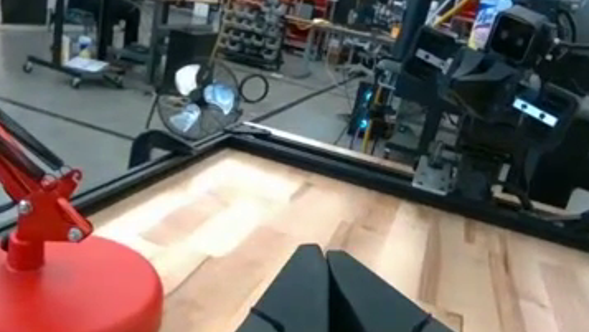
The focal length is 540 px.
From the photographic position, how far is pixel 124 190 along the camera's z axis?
424 millimetres

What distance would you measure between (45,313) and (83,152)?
2.103 meters

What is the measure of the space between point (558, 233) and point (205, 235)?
0.348 meters

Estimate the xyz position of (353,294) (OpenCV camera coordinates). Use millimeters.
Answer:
(9, 20, 83)

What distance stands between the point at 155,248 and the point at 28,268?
9.2 cm

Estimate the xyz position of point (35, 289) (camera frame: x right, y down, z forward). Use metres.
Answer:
(-0.140, 0.067, 0.282)

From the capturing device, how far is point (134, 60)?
11.025 feet

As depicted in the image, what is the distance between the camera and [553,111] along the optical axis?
50.4 centimetres

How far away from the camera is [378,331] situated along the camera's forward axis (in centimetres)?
7.1

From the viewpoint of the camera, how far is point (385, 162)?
601 millimetres

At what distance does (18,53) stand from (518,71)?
3.273 meters

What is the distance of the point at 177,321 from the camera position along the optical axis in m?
0.310

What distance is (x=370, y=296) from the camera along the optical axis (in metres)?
0.082

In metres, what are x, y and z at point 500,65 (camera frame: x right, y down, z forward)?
(0.197, -0.096, 0.517)

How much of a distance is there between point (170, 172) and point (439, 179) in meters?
0.288

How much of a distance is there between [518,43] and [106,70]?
2.924 m

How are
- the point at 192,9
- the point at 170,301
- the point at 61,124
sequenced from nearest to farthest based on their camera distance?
the point at 170,301
the point at 61,124
the point at 192,9

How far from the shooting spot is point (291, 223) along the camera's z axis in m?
0.440

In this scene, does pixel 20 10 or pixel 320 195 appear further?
pixel 20 10

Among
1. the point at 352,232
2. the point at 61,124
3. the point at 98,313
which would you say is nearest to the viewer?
the point at 98,313

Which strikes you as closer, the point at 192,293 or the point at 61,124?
the point at 192,293

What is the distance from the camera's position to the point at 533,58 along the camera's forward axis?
20.16 inches

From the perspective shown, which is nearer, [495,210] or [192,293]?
[192,293]
